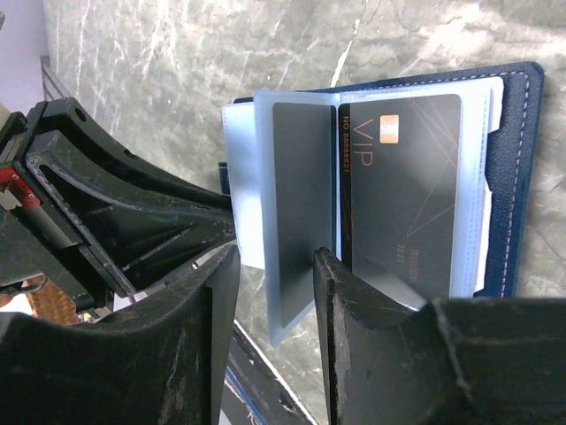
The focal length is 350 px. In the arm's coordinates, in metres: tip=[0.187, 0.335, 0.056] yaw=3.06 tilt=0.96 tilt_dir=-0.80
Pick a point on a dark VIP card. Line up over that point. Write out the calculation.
Dark VIP card: at (400, 143)
Spot straight below the gripper: (292, 245)
Error right in the image: about 0.031 m
Error up in the image: about 0.046 m
Image right, in the arm's axes = (cos(yaw), sin(yaw)) = (cos(3.06), sin(3.06)) = (-0.997, 0.082)
Image up, in the arm's axes = (-sin(yaw), cos(yaw)) = (-0.082, -0.997)
Move = error right * image right + error up * image up = 0.031 * (-0.997, 0.082) + 0.046 * (-0.082, -0.997) = (-0.035, -0.043) m
New position = tip + move = (0.187, 0.335) + (-0.035, -0.043) = (0.152, 0.292) m
Length of the move = sqrt((-0.035)^2 + (-0.043)^2) = 0.055 m
Already lined up (within 0.02 m)? 0.055 >= 0.02, so no
